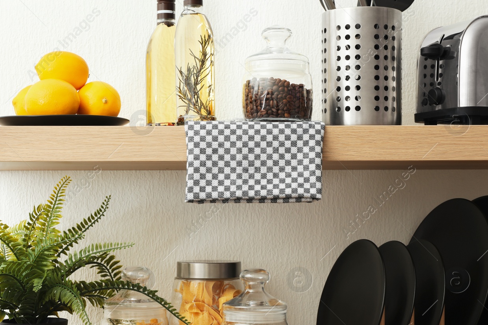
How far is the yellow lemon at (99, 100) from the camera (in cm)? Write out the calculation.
Edge pixels: (79, 98), (120, 98)
Actual size ≈ 7.0 cm
Size in pixels = 120 - 79 = 41 px
Focal length ≈ 550 px
Distance = focal length * actual size / size in pixels = 550 * 7.0 / 41 = 93.9 cm
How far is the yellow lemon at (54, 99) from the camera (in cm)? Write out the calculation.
Edge pixels: (23, 100), (79, 98)
Actual size ≈ 9.3 cm
Size in pixels = sqrt((79 - 23)^2 + (100 - 98)^2) = 56 px
Distance = focal length * actual size / size in pixels = 550 * 9.3 / 56 = 91.3 cm
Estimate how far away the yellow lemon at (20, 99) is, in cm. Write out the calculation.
Edge pixels: (27, 85), (22, 115)
Actual size ≈ 5.2 cm
Size in pixels = sqrt((27 - 22)^2 + (115 - 85)^2) = 30 px
Distance = focal length * actual size / size in pixels = 550 * 5.2 / 30 = 95.3 cm
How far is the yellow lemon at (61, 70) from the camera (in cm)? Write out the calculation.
Edge pixels: (38, 61), (88, 75)
Actual size ≈ 9.2 cm
Size in pixels = sqrt((88 - 38)^2 + (75 - 61)^2) = 52 px
Distance = focal length * actual size / size in pixels = 550 * 9.2 / 52 = 97.3 cm
